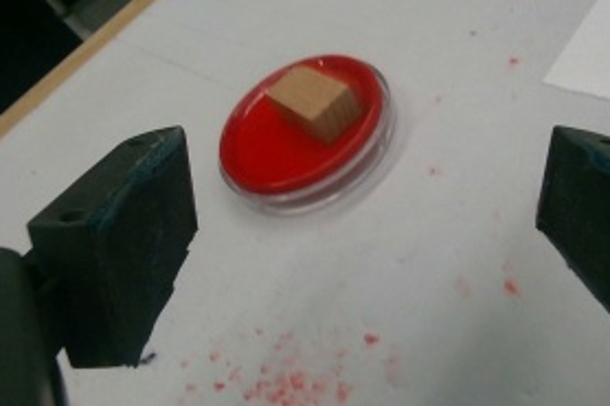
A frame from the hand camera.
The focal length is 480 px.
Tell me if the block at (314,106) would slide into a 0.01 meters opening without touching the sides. no
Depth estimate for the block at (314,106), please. 0.179 meters
